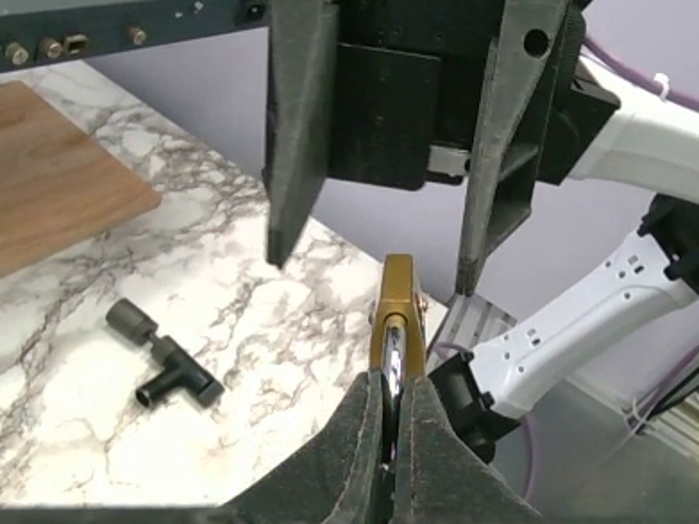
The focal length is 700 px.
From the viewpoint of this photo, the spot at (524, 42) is 21 cm away.
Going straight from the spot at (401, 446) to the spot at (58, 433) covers 56 cm.
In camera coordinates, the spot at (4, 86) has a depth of 84 cm.
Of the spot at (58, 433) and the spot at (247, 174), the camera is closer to the spot at (58, 433).
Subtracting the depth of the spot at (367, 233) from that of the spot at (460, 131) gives -70 cm.
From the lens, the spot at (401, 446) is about 10 cm away.
